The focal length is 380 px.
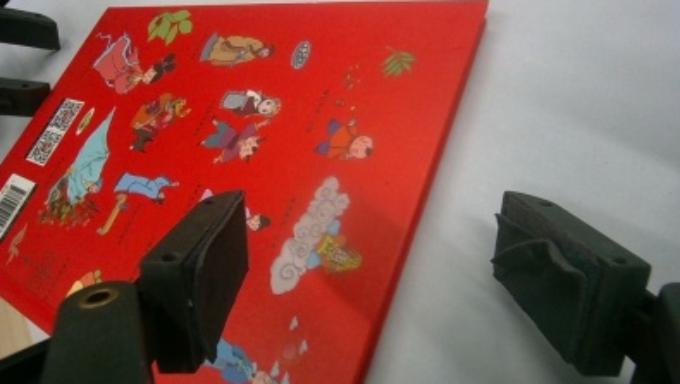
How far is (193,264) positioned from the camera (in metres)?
0.065

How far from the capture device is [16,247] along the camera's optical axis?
0.654ft

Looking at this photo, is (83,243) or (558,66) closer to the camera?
(558,66)

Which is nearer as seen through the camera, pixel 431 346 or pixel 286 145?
pixel 431 346

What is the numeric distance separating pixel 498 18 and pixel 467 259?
0.318 ft

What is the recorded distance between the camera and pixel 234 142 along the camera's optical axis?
166 millimetres

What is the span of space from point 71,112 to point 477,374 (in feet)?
0.845

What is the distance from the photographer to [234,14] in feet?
0.656

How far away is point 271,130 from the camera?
0.528ft

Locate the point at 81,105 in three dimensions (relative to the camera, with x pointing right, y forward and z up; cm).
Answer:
(-15.8, 22.6, 5.3)

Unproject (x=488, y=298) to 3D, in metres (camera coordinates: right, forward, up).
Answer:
(0.043, 0.110, -0.031)

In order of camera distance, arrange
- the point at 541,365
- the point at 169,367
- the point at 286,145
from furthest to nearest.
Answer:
the point at 286,145 → the point at 541,365 → the point at 169,367

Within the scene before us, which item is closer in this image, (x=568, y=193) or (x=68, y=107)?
(x=568, y=193)

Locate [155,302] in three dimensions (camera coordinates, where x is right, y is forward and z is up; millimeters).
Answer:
(-32, 64, -19)

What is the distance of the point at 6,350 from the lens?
0.659ft

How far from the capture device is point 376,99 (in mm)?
139

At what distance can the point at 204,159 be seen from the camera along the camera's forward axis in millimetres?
170

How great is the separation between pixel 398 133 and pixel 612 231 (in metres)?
0.069

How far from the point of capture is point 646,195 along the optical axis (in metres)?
0.105

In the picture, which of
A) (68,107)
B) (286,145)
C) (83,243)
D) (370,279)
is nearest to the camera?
(370,279)

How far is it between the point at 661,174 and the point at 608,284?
0.066m

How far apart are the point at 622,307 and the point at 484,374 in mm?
50

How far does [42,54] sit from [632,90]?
1.198 feet
